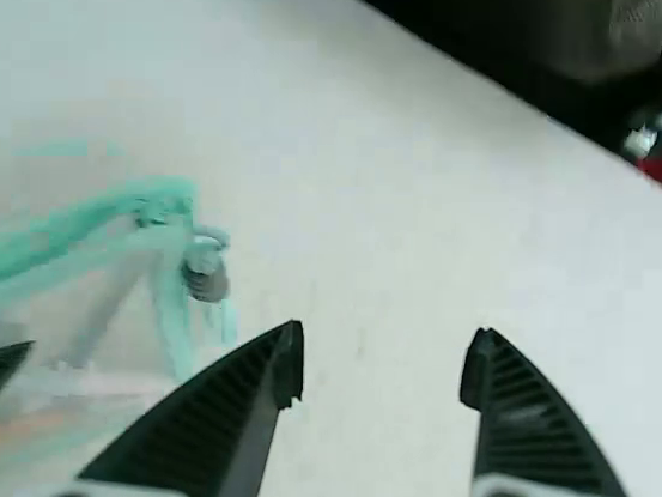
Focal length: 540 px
What depth does the camera see pixel 533,155 at?
44.7cm
Is it pixel 143,388 or pixel 374,220 that's closer to the camera?
pixel 143,388
How far into the scene is pixel 650,416, counting from the camera?
38.1cm
how far away is pixel 657,204 from the camera in this shot
45.2cm
